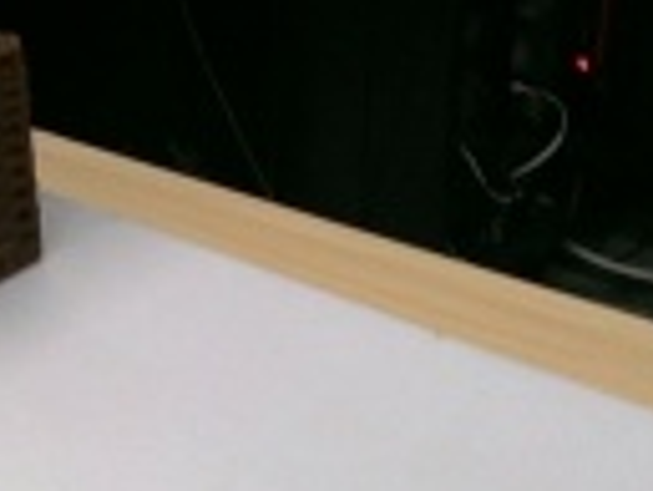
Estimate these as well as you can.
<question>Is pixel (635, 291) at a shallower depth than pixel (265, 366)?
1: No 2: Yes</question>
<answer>1</answer>
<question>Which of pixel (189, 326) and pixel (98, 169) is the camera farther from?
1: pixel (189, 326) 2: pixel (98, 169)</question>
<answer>2</answer>
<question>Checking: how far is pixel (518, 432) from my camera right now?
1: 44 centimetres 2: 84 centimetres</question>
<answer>1</answer>
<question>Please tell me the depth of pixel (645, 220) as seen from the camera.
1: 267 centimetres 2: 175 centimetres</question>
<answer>2</answer>
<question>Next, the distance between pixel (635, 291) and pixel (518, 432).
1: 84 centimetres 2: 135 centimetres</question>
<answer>2</answer>
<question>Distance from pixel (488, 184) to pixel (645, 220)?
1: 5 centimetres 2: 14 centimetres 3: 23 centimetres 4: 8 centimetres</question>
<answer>3</answer>
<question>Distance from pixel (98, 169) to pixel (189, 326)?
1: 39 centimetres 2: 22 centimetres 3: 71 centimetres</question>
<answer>2</answer>
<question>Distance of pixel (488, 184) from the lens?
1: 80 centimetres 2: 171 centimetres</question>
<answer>2</answer>
